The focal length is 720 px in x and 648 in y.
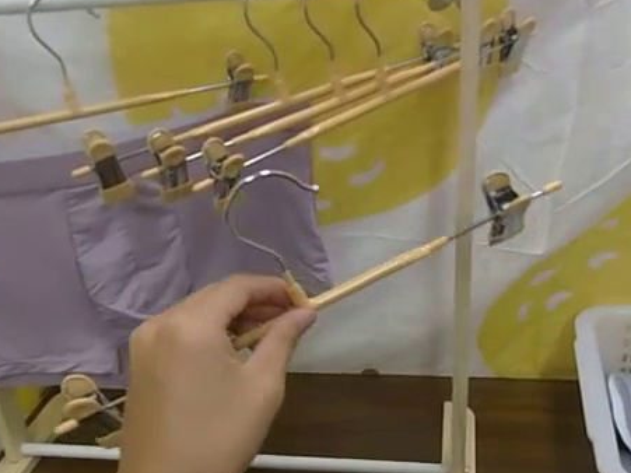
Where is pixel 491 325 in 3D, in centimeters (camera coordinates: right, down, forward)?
(17.9, 10.0, 72.8)

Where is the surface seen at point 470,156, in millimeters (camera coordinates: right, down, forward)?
(133, -74, 636)

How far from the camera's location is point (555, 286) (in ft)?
2.287

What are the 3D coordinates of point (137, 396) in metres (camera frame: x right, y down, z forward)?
(-0.082, 0.081, 0.322)

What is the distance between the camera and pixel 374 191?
666mm

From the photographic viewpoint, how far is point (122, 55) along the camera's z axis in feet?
2.046

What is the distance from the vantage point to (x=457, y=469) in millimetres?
599

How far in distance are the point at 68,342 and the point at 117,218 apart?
0.128 m

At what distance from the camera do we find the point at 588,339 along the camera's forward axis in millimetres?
653

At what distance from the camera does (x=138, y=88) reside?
2.063 feet

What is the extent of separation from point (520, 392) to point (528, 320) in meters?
0.094

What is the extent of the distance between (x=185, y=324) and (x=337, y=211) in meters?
0.370

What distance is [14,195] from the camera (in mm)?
557

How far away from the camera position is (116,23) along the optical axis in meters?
0.611

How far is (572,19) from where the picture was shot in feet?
1.969
